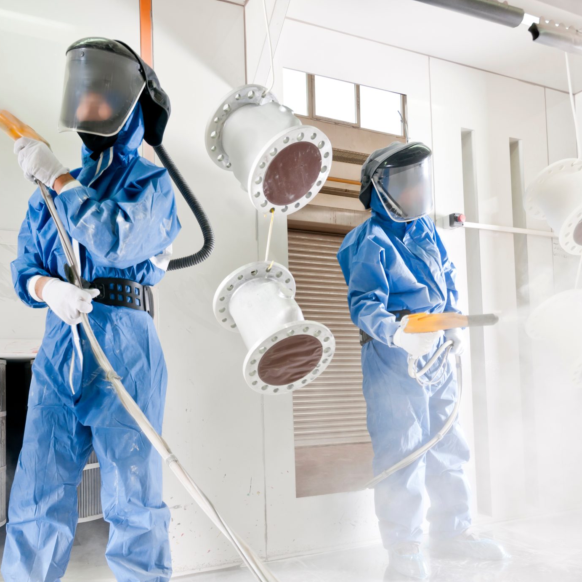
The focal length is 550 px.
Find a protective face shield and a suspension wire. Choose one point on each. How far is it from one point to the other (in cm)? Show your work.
Protective face shield: pixel (110, 93), depth ~ 144.5 cm
Suspension wire: pixel (573, 107), depth ~ 186.4 cm
Offset in the image plane ~ 148.8 cm
Depth offset = 186.4 - 144.5 = 41.9 cm
Distance = sqrt(offset in the image plane**2 + depth offset**2) = sqrt(148.8**2 + 41.9**2) = 154.6 cm
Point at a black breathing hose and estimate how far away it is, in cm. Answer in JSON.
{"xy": [194, 209], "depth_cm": 179.5}
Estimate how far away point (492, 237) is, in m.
2.567
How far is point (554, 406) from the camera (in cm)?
268.6
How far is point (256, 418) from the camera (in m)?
2.162
